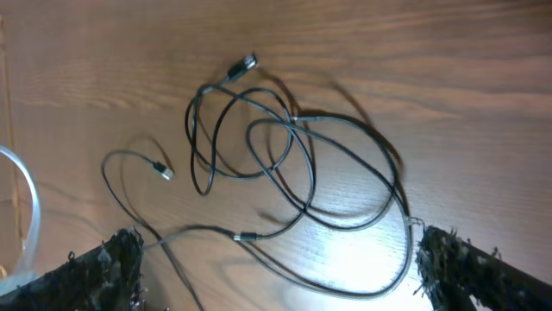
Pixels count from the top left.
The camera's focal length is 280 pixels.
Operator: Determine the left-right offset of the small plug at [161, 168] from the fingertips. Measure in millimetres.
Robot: That's 165 mm to the left.
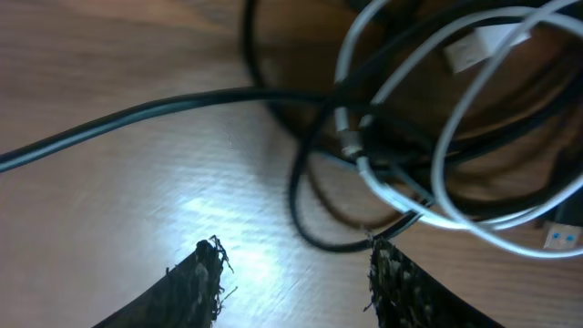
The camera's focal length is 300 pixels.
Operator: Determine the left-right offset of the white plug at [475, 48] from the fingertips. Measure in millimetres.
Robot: That's 78 mm to the right.
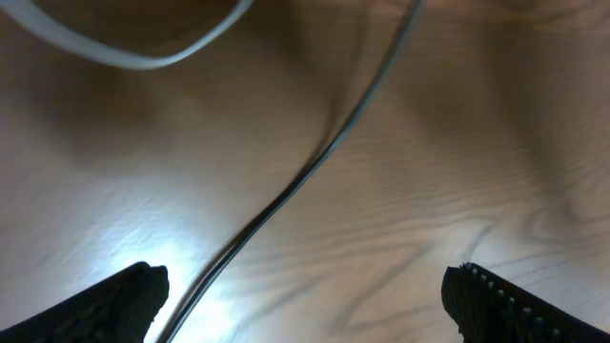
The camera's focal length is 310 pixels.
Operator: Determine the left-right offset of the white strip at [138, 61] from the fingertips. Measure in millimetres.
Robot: That's 82 mm to the left.
